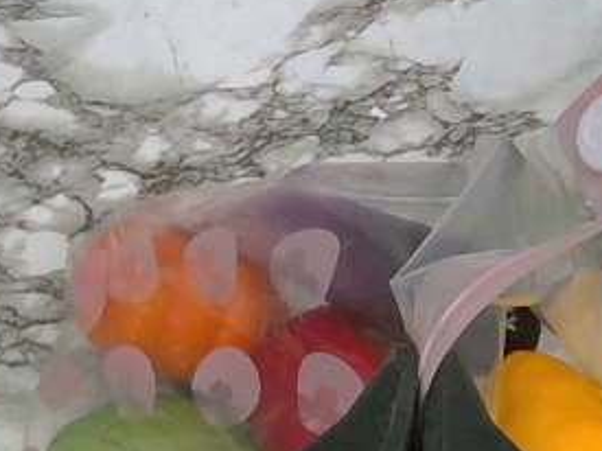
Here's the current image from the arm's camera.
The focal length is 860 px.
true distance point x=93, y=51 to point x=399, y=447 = 386 mm
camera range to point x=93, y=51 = 450 mm
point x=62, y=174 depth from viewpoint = 427 mm
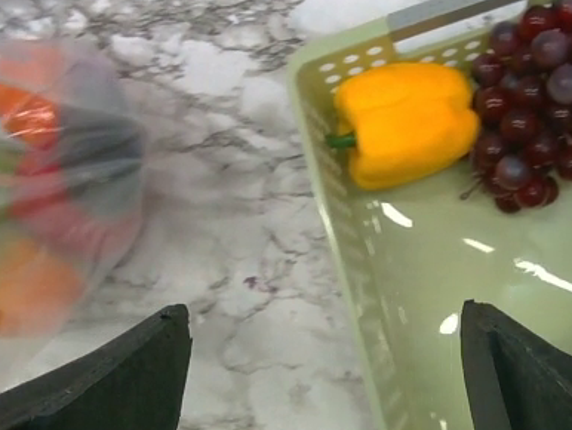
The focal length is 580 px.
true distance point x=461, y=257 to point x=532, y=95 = 113 mm
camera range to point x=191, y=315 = 421 mm
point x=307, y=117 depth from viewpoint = 341 mm
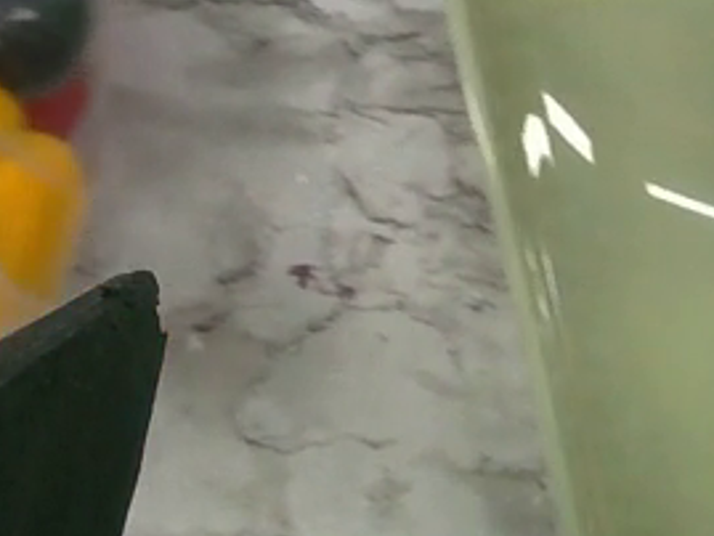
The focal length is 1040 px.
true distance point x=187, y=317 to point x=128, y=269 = 28 mm
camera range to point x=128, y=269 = 396 mm
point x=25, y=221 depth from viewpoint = 256 mm
